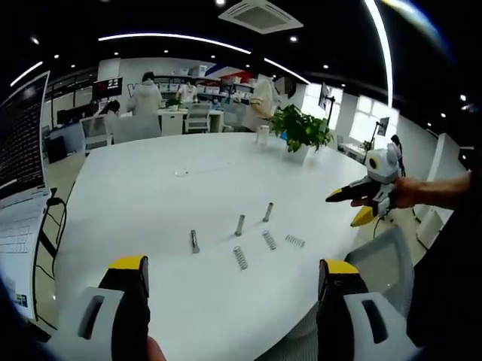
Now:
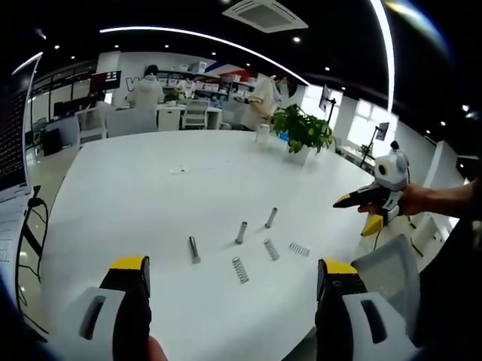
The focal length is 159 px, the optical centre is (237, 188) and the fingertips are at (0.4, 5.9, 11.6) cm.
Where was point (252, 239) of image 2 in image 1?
[251, 231]
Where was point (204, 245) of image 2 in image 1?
[205, 237]
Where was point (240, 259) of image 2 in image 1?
[241, 248]
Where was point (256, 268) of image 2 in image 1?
[255, 257]
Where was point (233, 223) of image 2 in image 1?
[232, 218]
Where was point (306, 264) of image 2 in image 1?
[302, 253]
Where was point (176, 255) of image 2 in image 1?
[178, 247]
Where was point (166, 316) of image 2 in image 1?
[167, 304]
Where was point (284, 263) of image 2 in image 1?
[281, 253]
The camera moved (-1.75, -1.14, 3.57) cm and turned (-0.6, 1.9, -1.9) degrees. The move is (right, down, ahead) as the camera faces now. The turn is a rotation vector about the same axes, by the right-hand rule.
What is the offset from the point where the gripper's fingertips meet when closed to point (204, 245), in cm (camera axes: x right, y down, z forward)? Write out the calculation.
Same point in image 1: (205, 237)
Lens distortion: small
Corrected for the turn = (205, 237) rotated by (0.6, -1.9, 1.9) degrees = (198, 234)
Parallax in y = 234 − 245 = -11 px
Pixels from centre = 234 − 188 = 46 px
Depth = (focal length × move down − pixels from centre × move ahead) ÷ parallax = (159 × (-1.14) − 46 × 3.57) ÷ (-11) = (-181.26 − 164.22) ÷ (-11) = -345.48 ÷ (-11) = 31.4 cm
Right of the camera ≈ -6.8 cm
Down from the camera ≈ 12.0 cm
Offset = (right, down, depth) − fingertips = (-6.8, 12.0, 31.4) − (0.4, 5.9, 11.6) = (-7.2, 6.1, 19.8) cm
Would closing now pinch that exact spot? no
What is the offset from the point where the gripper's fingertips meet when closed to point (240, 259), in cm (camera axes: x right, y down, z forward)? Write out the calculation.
Same point in image 1: (241, 248)
Lens distortion: too large to triangulate
Estimated depth ≈ 29.6 cm
Right of the camera ≈ 0.7 cm
Down from the camera ≈ 14.2 cm
Offset = (right, down, depth) − fingertips = (0.7, 14.2, 29.6) − (0.4, 5.9, 11.6) = (0.3, 8.3, 18.0) cm
Would closing now pinch that exact spot? no
